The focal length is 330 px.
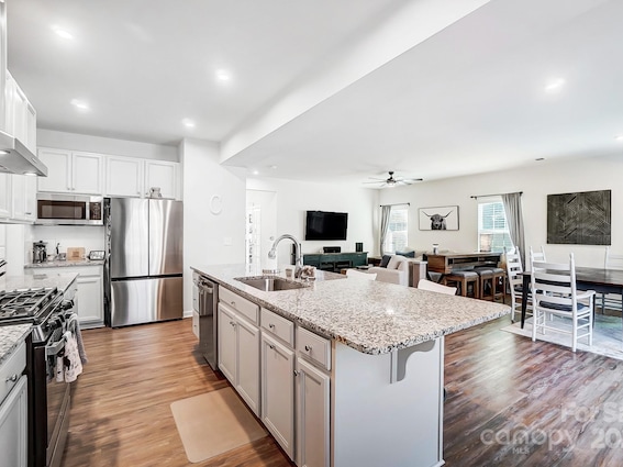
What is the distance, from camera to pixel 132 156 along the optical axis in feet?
16.7

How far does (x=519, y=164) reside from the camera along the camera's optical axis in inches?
225

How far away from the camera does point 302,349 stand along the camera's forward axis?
1.57 m

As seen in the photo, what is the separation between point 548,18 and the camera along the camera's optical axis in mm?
1634

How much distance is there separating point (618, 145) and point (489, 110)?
2.91 meters

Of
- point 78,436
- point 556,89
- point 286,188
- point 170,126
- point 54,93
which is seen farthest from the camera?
point 286,188

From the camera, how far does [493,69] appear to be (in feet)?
7.59

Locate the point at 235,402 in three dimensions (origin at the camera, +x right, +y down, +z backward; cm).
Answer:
(-57, 127, -248)

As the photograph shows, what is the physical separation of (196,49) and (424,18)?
1.68m

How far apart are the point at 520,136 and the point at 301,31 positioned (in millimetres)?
3229

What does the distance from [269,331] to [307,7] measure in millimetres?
1967

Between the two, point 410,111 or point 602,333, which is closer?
point 410,111

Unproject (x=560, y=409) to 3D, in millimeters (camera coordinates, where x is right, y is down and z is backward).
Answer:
(1798, 1266, -2287)

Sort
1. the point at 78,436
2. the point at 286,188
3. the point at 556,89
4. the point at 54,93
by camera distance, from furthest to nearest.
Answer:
the point at 286,188
the point at 54,93
the point at 556,89
the point at 78,436

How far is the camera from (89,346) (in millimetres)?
3698

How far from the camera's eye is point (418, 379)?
1.64 metres

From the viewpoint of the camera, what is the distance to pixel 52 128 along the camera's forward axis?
4.52 m

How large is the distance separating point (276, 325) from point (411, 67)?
185 centimetres

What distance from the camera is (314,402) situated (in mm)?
1475

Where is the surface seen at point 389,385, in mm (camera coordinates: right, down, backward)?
(370, 714, -1525)

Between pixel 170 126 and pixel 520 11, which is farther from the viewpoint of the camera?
pixel 170 126

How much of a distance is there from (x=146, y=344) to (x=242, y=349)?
2.06m

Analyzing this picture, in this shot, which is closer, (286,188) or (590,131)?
(590,131)
